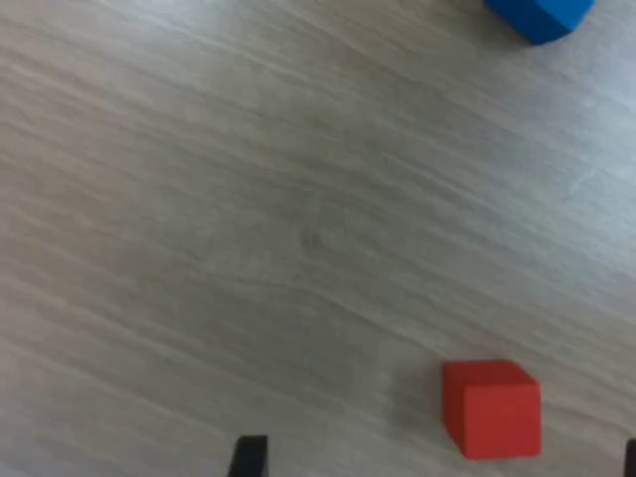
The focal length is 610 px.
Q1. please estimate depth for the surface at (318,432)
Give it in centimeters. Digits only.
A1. 22.2

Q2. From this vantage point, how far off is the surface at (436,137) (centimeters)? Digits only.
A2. 21.2

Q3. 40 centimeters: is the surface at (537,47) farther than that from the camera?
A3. No

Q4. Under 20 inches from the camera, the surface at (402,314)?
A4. Yes

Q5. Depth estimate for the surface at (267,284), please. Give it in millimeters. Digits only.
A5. 214

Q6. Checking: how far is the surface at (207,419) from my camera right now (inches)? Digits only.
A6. 8.6

